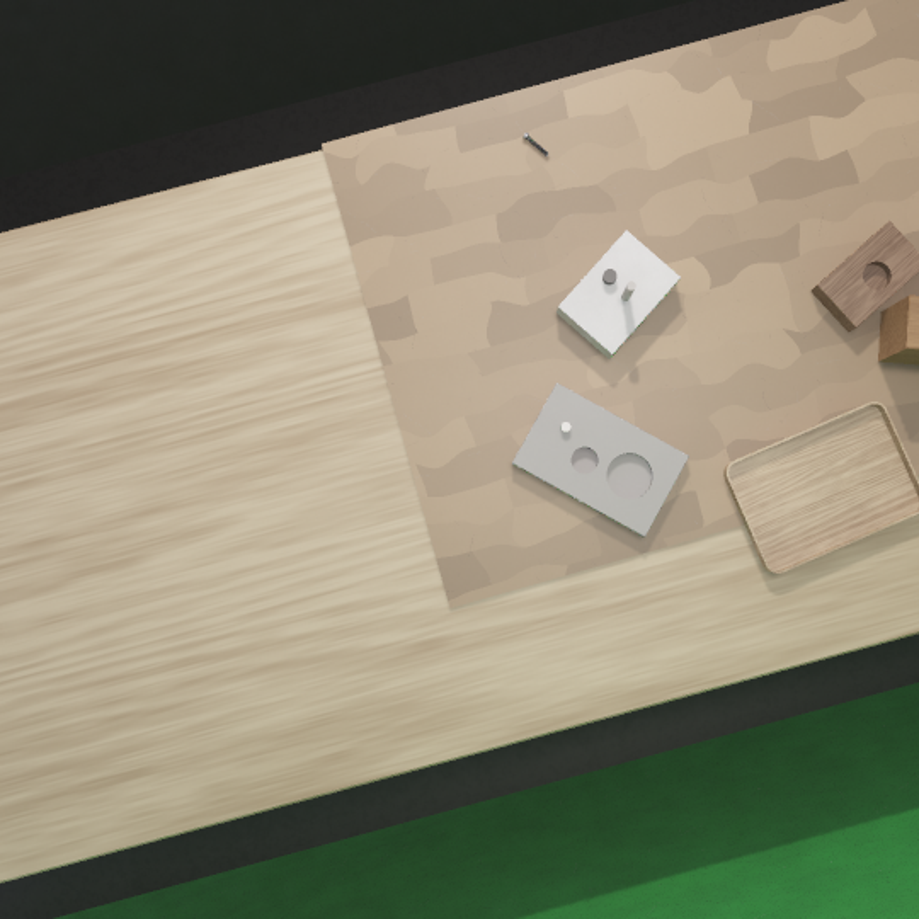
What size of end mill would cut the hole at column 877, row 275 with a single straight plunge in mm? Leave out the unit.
23

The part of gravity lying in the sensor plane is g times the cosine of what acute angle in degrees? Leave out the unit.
86

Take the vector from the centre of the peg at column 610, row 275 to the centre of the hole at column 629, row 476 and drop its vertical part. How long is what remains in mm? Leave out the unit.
159

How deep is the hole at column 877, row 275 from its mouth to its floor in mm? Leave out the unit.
11

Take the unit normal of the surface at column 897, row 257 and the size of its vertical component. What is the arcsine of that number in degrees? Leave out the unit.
90

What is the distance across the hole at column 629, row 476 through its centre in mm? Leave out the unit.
37

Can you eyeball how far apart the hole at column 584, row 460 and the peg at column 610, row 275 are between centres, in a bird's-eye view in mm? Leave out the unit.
147

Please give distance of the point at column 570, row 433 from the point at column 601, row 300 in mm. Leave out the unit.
109

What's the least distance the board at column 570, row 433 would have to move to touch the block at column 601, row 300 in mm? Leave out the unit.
40

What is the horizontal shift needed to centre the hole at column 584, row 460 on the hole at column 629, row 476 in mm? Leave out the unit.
38

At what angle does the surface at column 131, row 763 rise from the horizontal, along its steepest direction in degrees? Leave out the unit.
0

